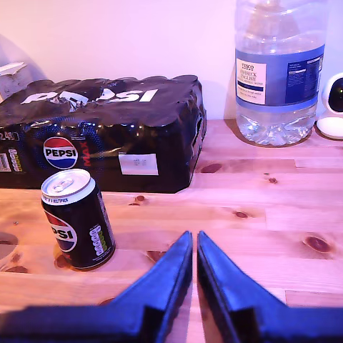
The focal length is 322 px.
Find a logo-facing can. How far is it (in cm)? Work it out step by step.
Position in the image: (78, 218)
Edge pixels: (60, 171), (99, 266)
Size in the image = √((99 - 60)² + (266 - 171)²) = 103 px
Physical size ≈ 12.5 cm
Depth = focal length · physical size / size in the image = 322 · 12.5 / 103 = 39.1 cm
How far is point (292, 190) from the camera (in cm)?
49.9
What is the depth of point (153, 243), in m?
0.43
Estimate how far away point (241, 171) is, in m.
0.56
